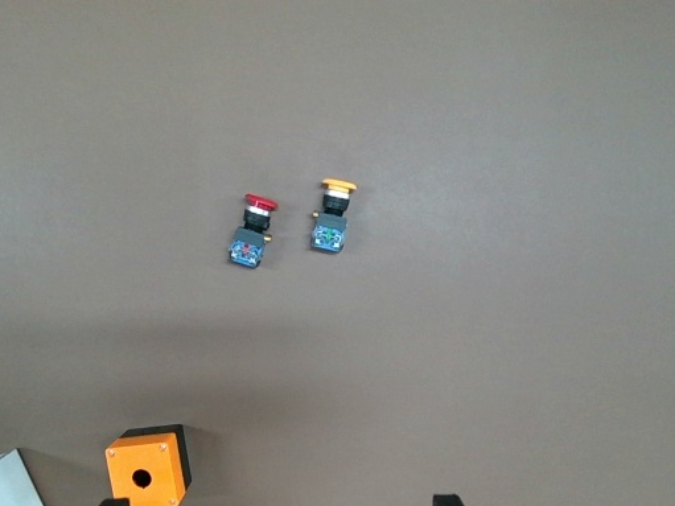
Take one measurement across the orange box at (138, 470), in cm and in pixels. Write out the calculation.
Real size ≈ 8.8 cm
Edges: (110, 475), (188, 462)
Apparent size = √((188 − 110)² + (475 − 462)²) = 79 px
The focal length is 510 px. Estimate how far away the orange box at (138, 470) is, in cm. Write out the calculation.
Depth = focal length × real size / apparent size = 510 × 8.8 / 79 = 56.8 cm
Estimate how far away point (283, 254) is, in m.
0.59
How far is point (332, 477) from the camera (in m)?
0.63
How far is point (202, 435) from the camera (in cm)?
62.8
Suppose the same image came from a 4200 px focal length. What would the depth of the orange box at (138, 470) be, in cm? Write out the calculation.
Depth = focal length × real size / apparent size = 4200 × 8.8 / 79 = 467.8 cm
